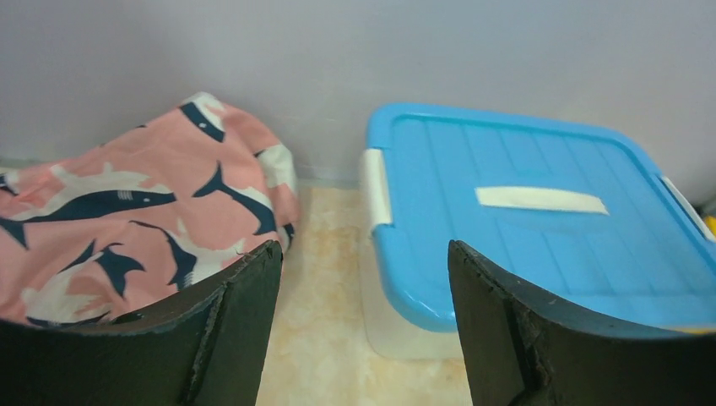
please estimate depth for the blue lid at (625, 260)
In meters, please. Reply in plain English. Along the camera's viewing axis, the blue lid at (625, 260) is 0.311 m out.
distance left right from fingers to the blue lid at (625, 260), in meters? Reply in plain English. Lining my fingers up with the blue lid at (625, 260) takes a sideways move of 0.225 m to the right.
